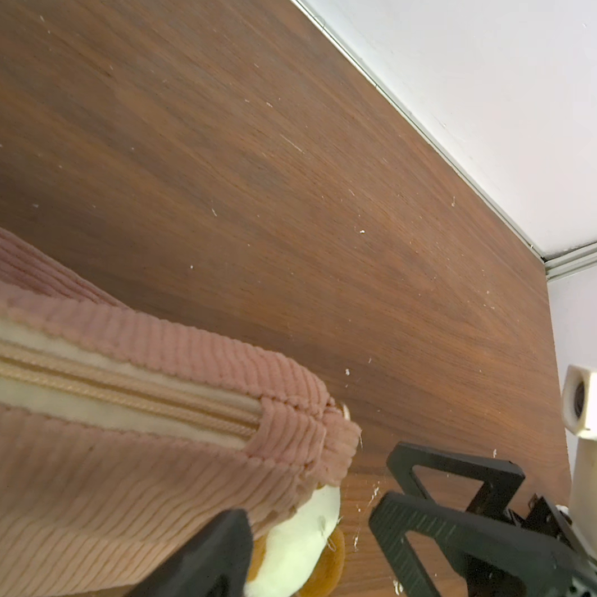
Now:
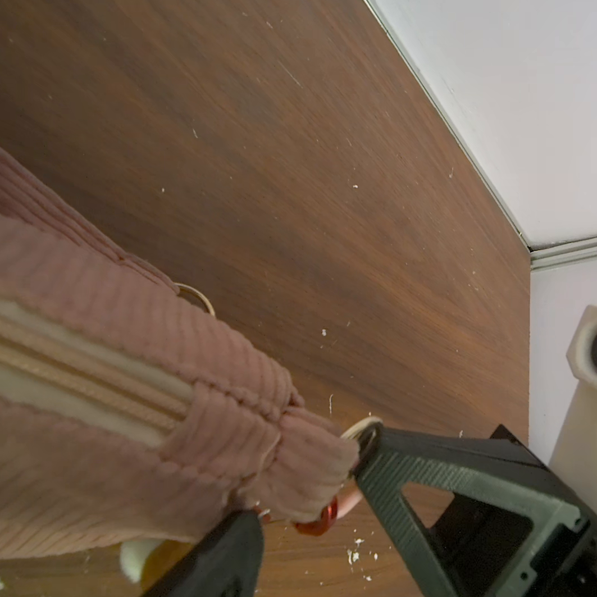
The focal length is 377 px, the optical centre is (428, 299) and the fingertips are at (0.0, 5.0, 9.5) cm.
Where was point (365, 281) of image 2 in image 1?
[382, 317]
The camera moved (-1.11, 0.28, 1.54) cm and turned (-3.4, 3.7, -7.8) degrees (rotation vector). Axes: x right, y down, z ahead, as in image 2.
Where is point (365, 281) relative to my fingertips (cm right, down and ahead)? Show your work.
Same point in image 1: (382, 317)
Lens distortion: small
Corrected for the turn = (382, 317) rotated by (3.4, -3.7, 7.8) degrees = (357, 287)
Shift in x = 357 − 365 = -8 px, too small to triangulate
Estimated depth ≈ 34.5 cm
Right of the camera = (x − centre x) × depth / focal length = (365 − 428) × 34.5 / 377 = -5.8 cm
Down from the camera = (y − centre y) × depth / focal length = (281 − 299) × 34.5 / 377 = -1.6 cm
From the fingertips = (right, down, depth) − fingertips = (-5.8, -1.6, 34.5) − (0.0, 5.0, 9.5) = (-5.8, -6.6, 25.0) cm
Between the fingers? no
